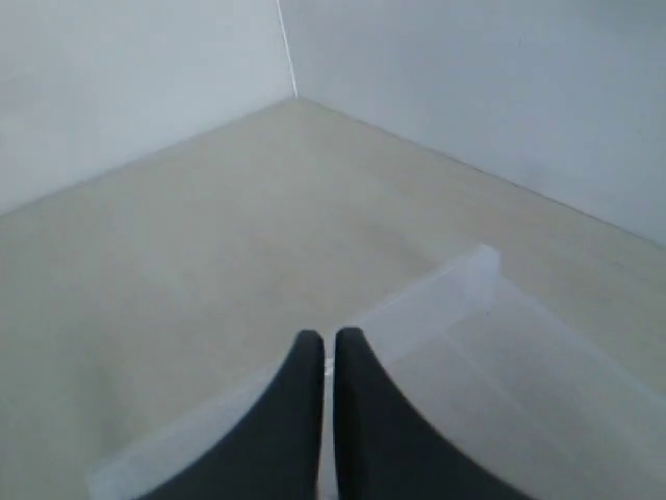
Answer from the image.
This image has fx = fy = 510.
Q: Now determine: the spot at pixel (290, 42) or the spot at pixel (625, 163), which is farther from the camera? Answer in JSON.
A: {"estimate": "spot at pixel (290, 42)"}
Q: Please tell me the depth of the spot at pixel (256, 22) as seen from the camera. Use millimeters. Answer in JSON.
A: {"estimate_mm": 881}
Q: Based on this photo, what's the distance between the spot at pixel (256, 22) and the spot at pixel (163, 125)? Use millimeters. Answer in JSON.
A: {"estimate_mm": 237}
Q: How far does the camera sit from the spot at pixel (163, 125)? Use millimeters. Answer in JSON.
A: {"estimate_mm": 888}
